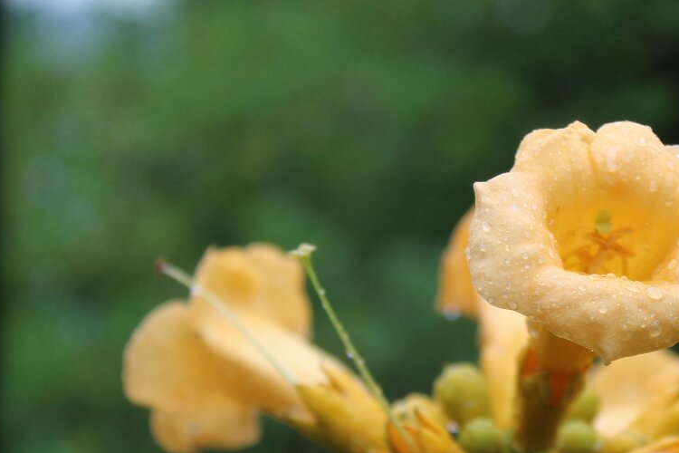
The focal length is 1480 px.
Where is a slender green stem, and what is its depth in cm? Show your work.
Location: (339, 325)
Edges: (297, 247), (387, 409)
Span in pixels = √((387 − 297)² + (409 − 247)²) = 185 px
True span ≈ 3.3 cm
Depth = focal length × true span ÷ span in pixels = 1480 × 3.3 ÷ 185 = 26.4 cm
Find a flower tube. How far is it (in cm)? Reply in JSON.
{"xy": [609, 242], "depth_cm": 24.2}
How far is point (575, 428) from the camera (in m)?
0.28
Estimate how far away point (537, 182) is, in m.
0.23
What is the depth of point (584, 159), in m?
0.23
